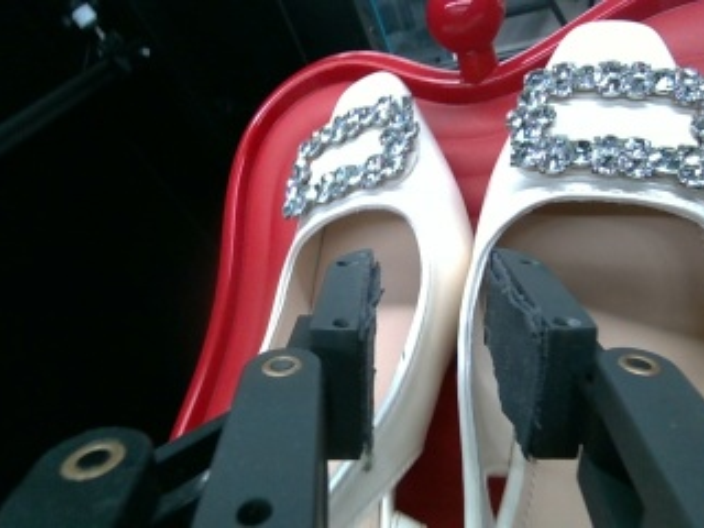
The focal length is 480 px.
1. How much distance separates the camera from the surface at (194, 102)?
about 128.2cm
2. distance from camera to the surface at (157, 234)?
about 123.0cm
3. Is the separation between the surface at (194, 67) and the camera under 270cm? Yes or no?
yes
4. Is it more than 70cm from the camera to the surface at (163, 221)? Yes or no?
yes
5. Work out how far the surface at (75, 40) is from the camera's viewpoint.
about 110.7cm
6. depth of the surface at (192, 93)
about 127.4cm
